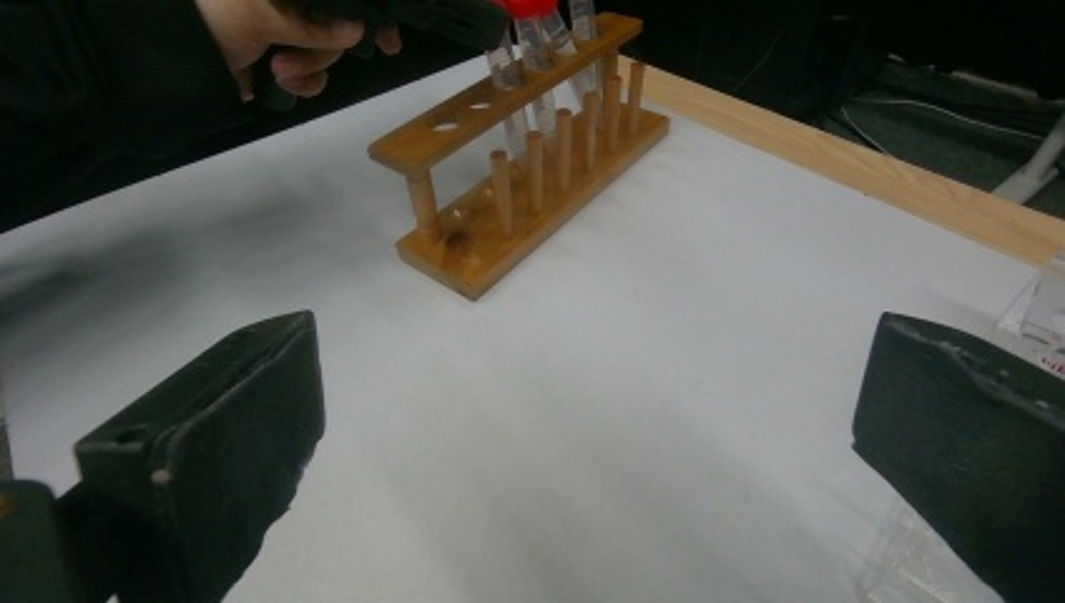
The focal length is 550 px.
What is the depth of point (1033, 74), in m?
1.632
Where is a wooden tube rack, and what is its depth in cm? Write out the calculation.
Location: (470, 239)
Edge pixels: (487, 79), (566, 219)
Span in the image = √((566 - 487)² + (219 - 79)²) = 161 px
Real span ≈ 10.2 cm
Depth = focal length × real span / span in the image = 550 × 10.2 / 161 = 34.8 cm
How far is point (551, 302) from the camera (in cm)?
32.5
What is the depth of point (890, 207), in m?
0.370
